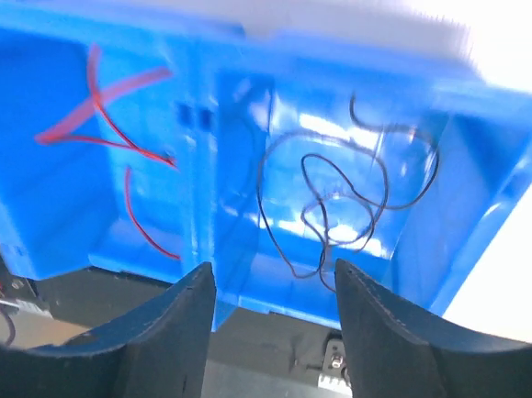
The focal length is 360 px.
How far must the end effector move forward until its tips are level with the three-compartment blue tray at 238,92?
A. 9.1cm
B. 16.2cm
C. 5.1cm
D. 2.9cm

A

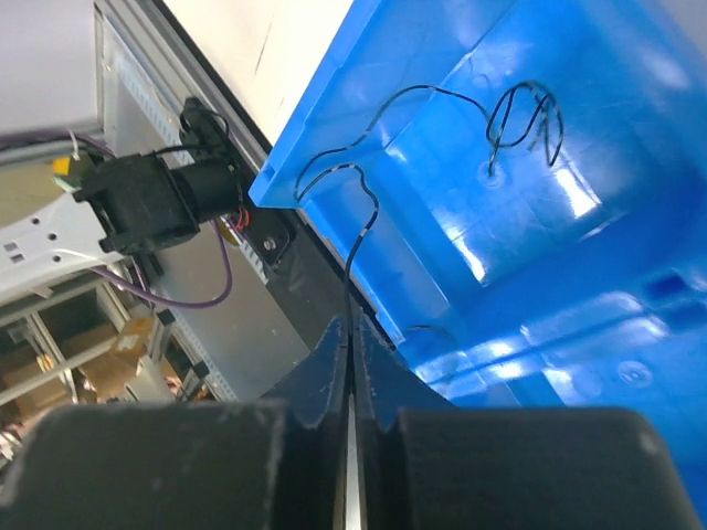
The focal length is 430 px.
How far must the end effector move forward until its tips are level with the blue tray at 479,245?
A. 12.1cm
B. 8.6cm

A

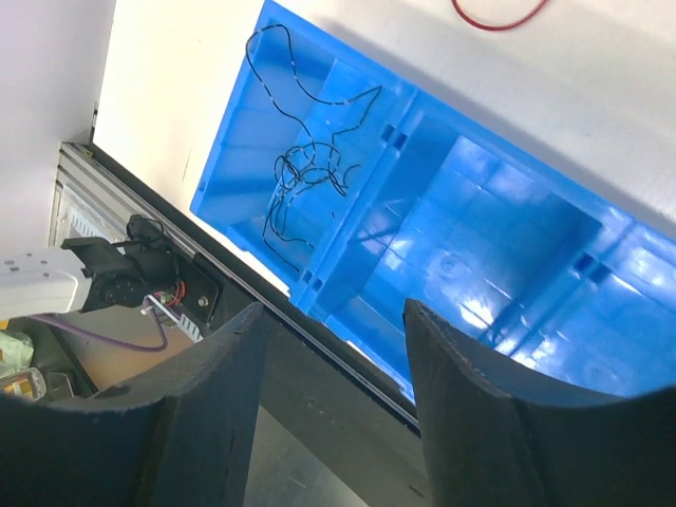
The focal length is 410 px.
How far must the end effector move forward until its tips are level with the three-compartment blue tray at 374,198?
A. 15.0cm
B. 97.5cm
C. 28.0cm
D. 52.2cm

A

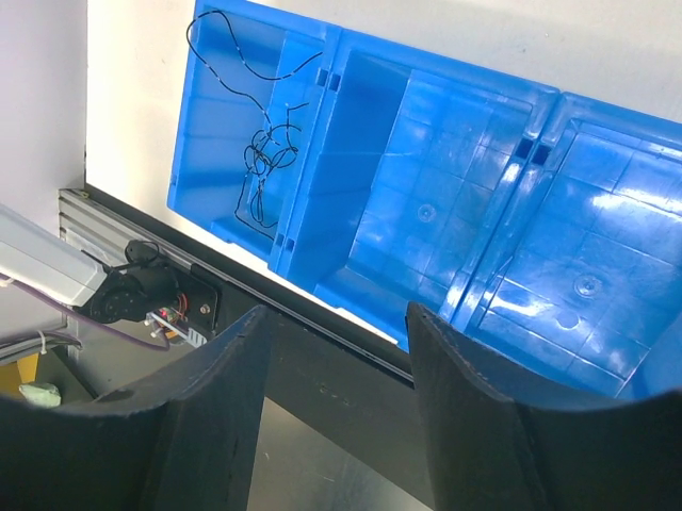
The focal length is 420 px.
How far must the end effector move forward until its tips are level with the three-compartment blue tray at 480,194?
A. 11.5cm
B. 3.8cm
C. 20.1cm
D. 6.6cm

C

